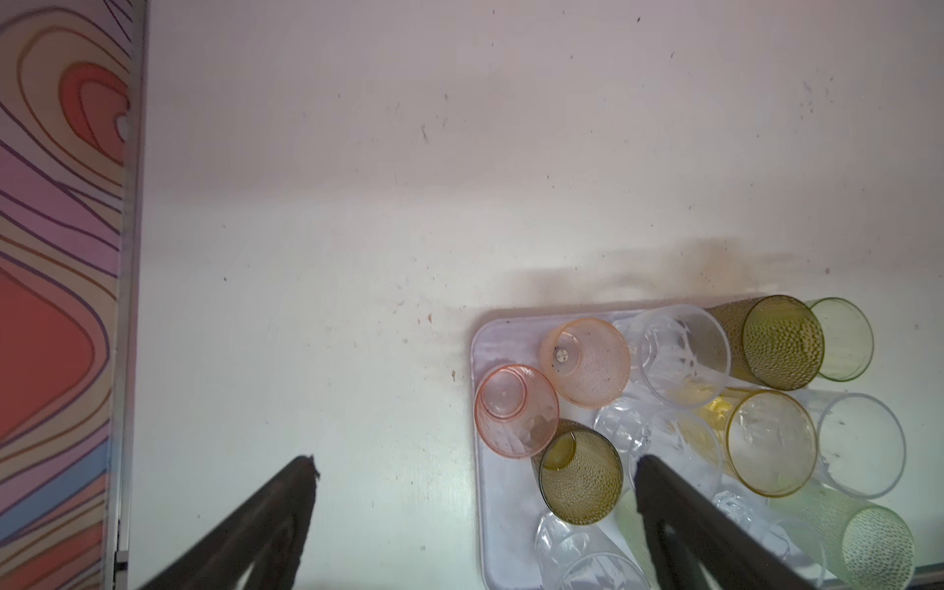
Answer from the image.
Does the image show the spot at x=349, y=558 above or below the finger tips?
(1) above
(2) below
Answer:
(2) below
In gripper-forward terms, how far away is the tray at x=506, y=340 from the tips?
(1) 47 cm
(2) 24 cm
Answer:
(2) 24 cm
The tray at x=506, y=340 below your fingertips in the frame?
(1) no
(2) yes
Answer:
(1) no
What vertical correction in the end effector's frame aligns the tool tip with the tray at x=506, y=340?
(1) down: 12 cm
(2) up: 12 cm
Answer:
(1) down: 12 cm
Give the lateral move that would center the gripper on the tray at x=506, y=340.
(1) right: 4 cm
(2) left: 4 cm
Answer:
(1) right: 4 cm
